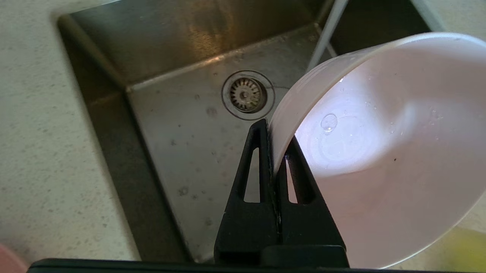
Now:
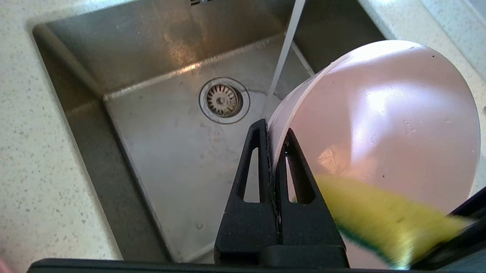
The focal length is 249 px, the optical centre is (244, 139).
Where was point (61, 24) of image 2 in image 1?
[86, 14]
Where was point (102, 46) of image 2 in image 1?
[126, 38]
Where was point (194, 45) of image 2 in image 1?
[219, 36]
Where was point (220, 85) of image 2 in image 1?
[244, 79]
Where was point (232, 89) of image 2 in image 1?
[256, 83]
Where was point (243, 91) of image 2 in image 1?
[267, 85]
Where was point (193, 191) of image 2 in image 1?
[213, 188]
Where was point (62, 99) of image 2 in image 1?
[85, 94]
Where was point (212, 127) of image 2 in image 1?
[234, 123]
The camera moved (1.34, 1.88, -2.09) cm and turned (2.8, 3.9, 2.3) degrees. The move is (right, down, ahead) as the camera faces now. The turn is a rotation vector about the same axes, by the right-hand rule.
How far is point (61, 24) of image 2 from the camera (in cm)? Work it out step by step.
In image 1: (86, 14)
Lens distortion: small
Without the rotation = (86, 14) rotated by (-2.8, -3.9, -2.3) degrees = (60, 30)
Parallax in y = 30 - 24 = 6 px, too small to triangulate
Estimated depth: about 32.1 cm
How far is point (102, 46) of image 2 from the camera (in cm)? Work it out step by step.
In image 1: (126, 38)
Lens distortion: small
Without the rotation = (126, 38) rotated by (-2.8, -3.9, -2.3) degrees = (103, 54)
Parallax in y = 54 - 46 = 8 px, too small to triangulate
Estimated depth: about 37.3 cm
